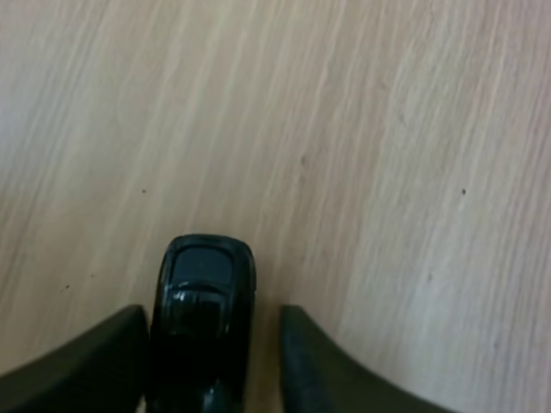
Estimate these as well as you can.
please estimate depth for pixel (x=76, y=186)
Don't use digits.
=> thirteen centimetres
Find the real distance, not the image one, between the black car at (x=199, y=293) and pixel (x=205, y=222). Don't use digits.
=> three centimetres
Find the distance between the black car at (x=199, y=293) and the camera. Don't use digits.
=> eleven centimetres
How much distance separates the camera from pixel (x=64, y=300)? Don't use digits.
=> thirteen centimetres
Depth of pixel (x=205, y=222) from the viewer? Don't use digits.
=> thirteen centimetres
What's the depth to pixel (x=120, y=147)? Don't use digits.
=> thirteen centimetres
does pixel (x=158, y=318) sit closer to the lens than pixel (x=281, y=71) does
Reply YES or NO.
=> YES
